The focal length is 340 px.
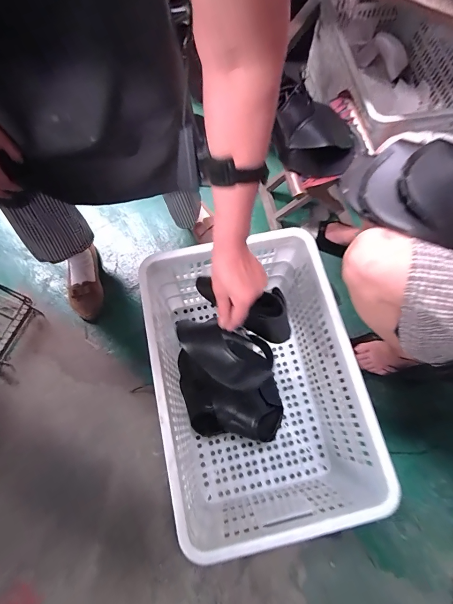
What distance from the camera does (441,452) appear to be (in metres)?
0.789

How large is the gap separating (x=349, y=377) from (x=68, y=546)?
70.3 centimetres

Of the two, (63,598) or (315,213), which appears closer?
(63,598)

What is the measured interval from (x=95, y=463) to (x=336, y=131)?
0.957 m

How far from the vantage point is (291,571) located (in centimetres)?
74.5

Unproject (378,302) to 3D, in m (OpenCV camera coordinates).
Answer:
(0.240, 0.000, 0.534)

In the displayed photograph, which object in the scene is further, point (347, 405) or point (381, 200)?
point (347, 405)

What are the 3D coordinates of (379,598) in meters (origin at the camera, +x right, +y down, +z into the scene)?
(0.327, 0.636, 0.725)

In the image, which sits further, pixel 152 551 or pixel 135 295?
pixel 135 295

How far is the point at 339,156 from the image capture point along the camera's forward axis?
2.554 ft

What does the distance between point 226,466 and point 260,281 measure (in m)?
0.533

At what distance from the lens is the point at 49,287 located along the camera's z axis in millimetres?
952

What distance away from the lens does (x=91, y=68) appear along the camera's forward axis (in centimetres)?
43.1

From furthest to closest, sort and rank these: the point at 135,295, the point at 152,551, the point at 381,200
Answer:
the point at 135,295
the point at 152,551
the point at 381,200

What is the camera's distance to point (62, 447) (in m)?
0.808

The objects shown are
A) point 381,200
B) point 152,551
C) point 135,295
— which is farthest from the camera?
point 135,295

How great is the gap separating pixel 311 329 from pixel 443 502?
50.8 cm

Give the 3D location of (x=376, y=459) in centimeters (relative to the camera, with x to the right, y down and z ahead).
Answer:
(25.1, 26.3, 56.5)

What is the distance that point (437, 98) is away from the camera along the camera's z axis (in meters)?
1.017

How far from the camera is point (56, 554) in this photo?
28.78 inches

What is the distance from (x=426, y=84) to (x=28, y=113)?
44.61 inches

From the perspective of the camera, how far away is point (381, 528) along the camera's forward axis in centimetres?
78.0

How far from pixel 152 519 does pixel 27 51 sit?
89.3 centimetres
